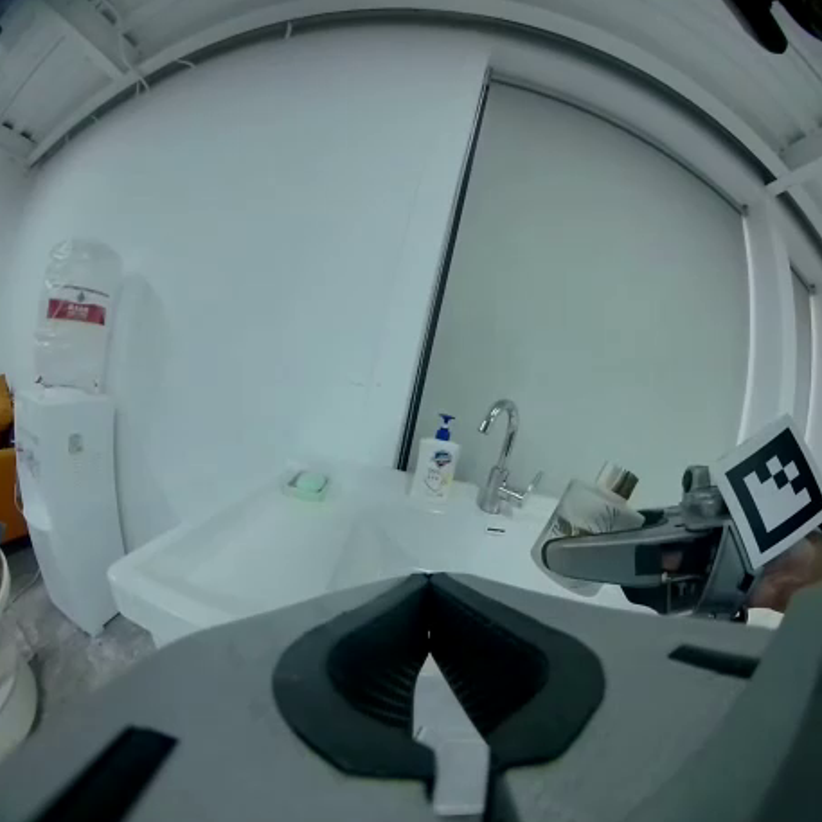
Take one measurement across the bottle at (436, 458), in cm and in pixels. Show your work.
True span ≈ 19.4 cm
Opposite edges: (428, 498), (446, 414)
Span in pixels = √((446 - 428)² + (498 - 414)²) = 86 px
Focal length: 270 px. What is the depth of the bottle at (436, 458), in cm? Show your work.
Distance from the camera = focal length · true span / span in pixels = 270 · 19.4 / 86 = 60.9 cm
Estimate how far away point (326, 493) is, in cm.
56.2
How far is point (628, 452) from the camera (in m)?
0.843
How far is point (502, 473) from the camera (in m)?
0.621
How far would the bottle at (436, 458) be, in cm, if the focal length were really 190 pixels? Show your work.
Distance from the camera = focal length · true span / span in pixels = 190 · 19.4 / 86 = 42.9 cm
